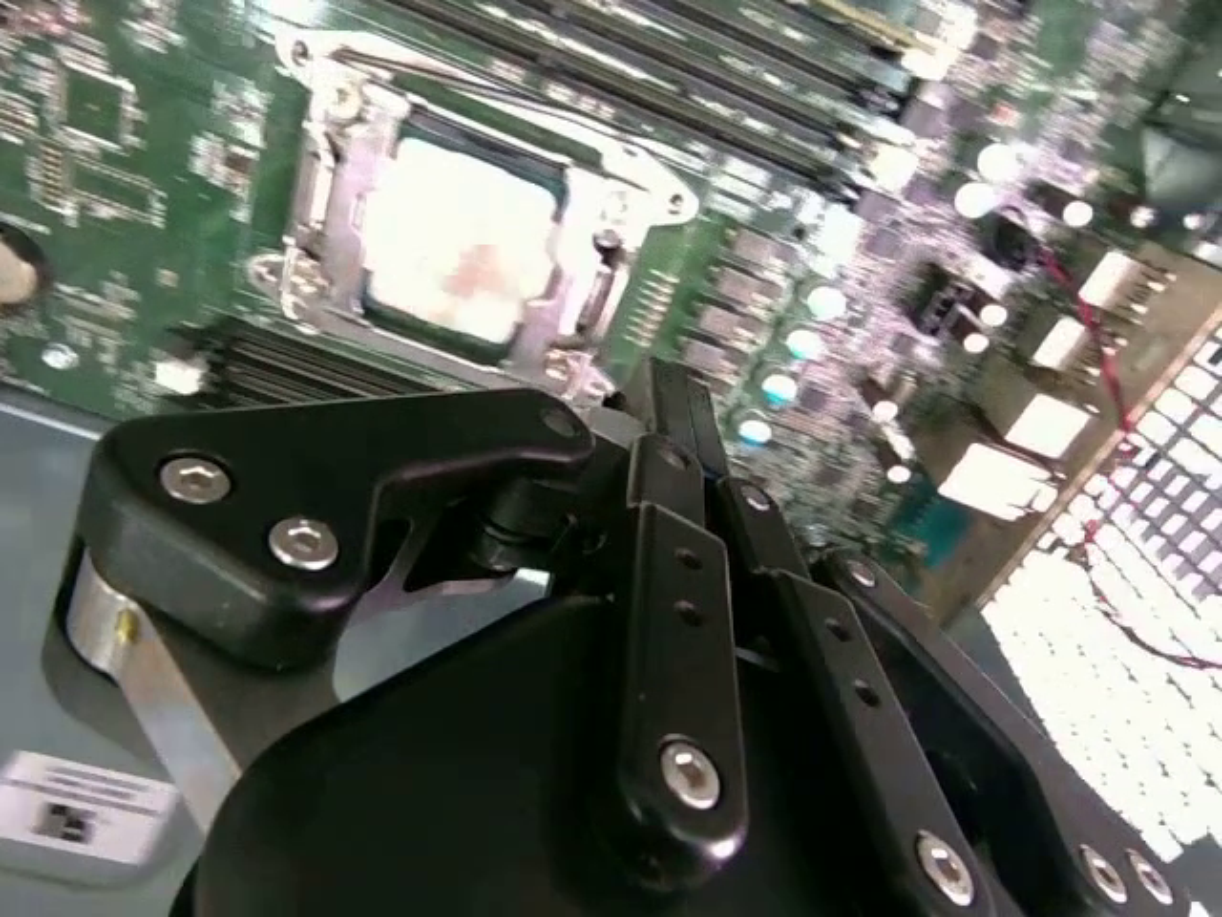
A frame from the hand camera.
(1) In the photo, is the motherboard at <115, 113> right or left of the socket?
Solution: Left
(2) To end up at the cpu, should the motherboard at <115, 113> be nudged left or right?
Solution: Right
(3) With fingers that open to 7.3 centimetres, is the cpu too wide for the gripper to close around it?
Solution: No
